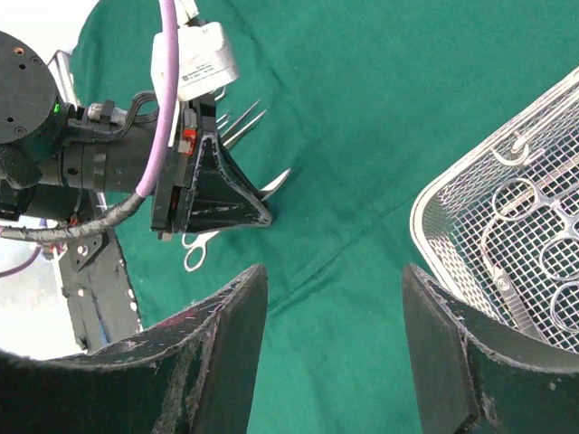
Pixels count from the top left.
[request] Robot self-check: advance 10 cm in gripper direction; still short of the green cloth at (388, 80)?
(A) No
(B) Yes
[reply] (B) Yes
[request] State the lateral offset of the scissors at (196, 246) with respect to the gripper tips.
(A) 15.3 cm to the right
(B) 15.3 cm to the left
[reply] (B) 15.3 cm to the left
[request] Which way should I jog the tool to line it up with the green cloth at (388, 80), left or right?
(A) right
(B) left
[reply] (A) right
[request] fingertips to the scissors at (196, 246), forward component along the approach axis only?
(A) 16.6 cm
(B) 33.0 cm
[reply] (A) 16.6 cm
